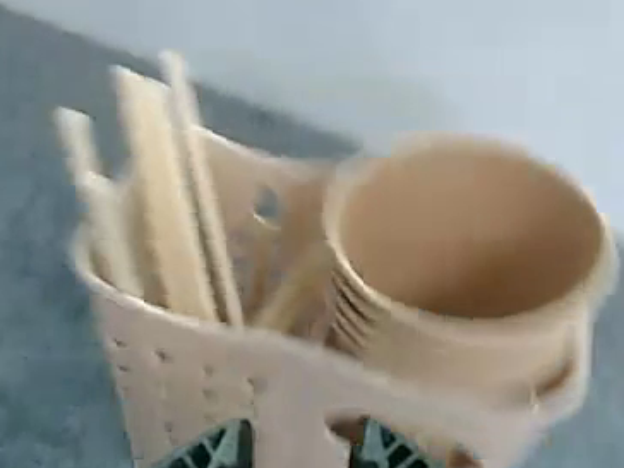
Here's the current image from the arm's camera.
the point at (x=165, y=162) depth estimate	25 cm
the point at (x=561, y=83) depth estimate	43 cm
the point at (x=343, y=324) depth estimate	21 cm
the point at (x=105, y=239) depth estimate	23 cm
